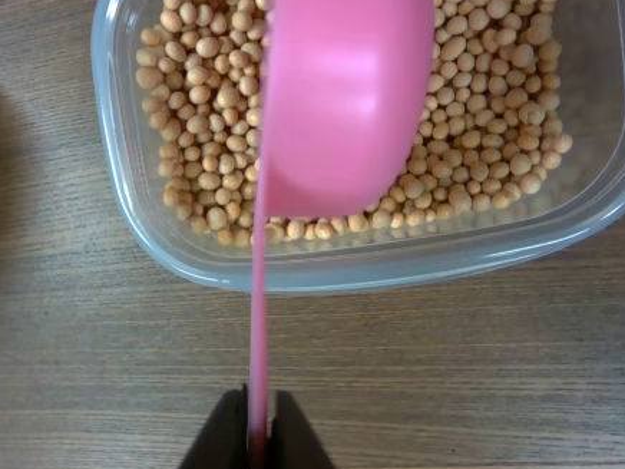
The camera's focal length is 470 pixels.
- Depth estimate for the beans seen at (x=199, y=172), please.
A: 4.0 inches
B: 10.6 inches
C: 2.5 inches
D: 6.5 inches
- D
- Of the surface at (x=475, y=240) and the surface at (x=159, y=412), which lies nearer to the camera?
A: the surface at (x=475, y=240)
B: the surface at (x=159, y=412)
- A
- Estimate the camera's range to the surface at (x=15, y=148).
A: 2.7 inches
B: 1.5 inches
C: 8.7 inches
D: 4.8 inches
- C
